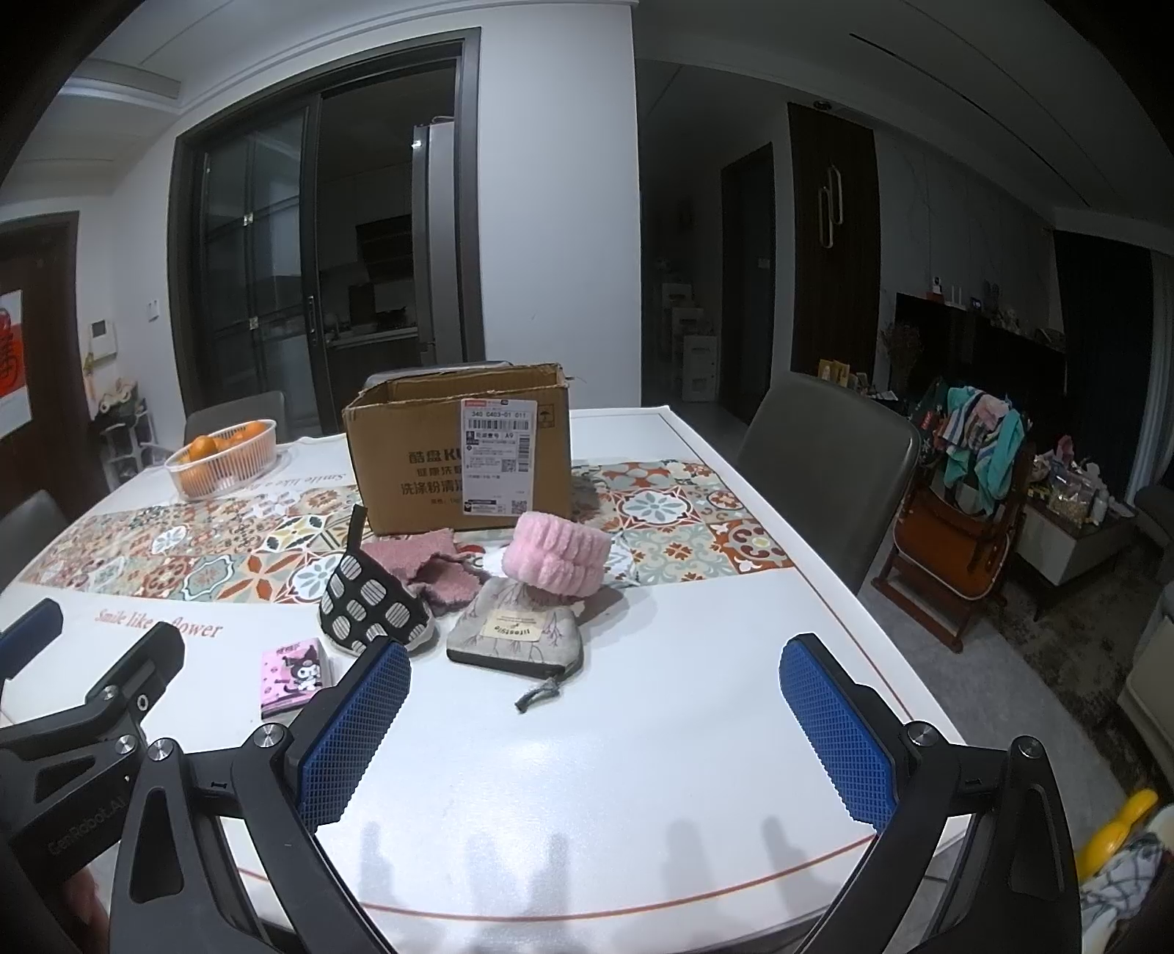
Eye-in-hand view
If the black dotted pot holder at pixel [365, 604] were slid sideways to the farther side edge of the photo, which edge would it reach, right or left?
right
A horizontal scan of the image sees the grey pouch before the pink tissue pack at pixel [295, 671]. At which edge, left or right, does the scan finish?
left
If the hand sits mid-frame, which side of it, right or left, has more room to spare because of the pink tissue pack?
right
